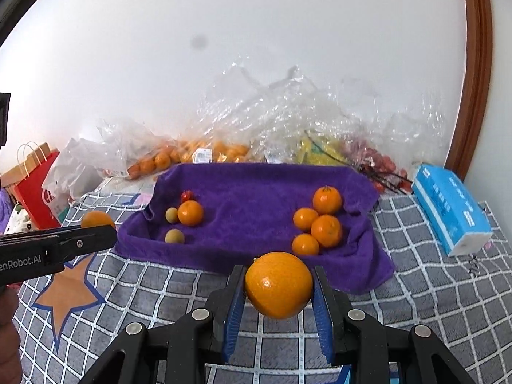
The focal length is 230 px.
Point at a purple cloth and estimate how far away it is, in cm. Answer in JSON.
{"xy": [251, 203], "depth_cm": 36.8}
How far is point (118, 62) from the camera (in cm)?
37.6
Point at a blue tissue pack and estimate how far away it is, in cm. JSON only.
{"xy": [461, 226], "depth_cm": 23.3}
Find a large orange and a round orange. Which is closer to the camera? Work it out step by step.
Large orange: at (279, 282), depth ≈ 9.9 cm
Round orange: at (325, 229), depth ≈ 27.6 cm
Depths: 9.9 < 27.6
Closer: large orange
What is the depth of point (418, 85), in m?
0.39
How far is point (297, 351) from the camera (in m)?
0.19
